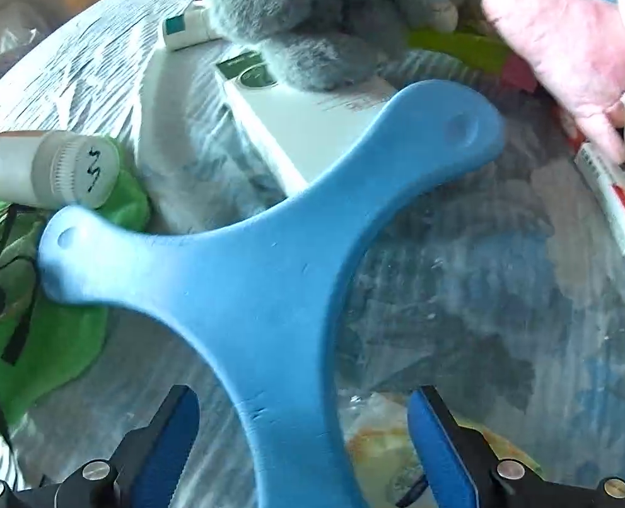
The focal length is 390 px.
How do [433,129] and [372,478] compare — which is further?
[433,129]

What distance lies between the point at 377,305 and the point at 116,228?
129mm

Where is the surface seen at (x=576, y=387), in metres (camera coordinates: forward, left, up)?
(0.137, -0.119, -0.056)

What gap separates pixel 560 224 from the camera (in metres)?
0.18

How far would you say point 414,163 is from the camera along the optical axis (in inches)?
6.27

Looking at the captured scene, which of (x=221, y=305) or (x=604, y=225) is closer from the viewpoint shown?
(x=221, y=305)

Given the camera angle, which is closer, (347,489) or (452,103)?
(347,489)

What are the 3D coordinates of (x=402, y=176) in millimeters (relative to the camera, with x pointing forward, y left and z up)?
(156, -37, 32)

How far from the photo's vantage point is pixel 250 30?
17.7 centimetres

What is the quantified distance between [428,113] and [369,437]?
142 millimetres

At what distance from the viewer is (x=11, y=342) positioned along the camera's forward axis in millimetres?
161

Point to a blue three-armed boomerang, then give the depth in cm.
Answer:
[267,313], 13.9 cm

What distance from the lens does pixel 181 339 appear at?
0.17m

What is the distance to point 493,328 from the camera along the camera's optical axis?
15.7 centimetres

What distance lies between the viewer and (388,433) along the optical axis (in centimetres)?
12.7

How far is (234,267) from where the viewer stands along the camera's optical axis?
0.15 m

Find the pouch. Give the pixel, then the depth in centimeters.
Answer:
[58, 325], 17.5 centimeters

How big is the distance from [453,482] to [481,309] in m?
0.10

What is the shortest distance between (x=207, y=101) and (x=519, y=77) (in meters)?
0.22
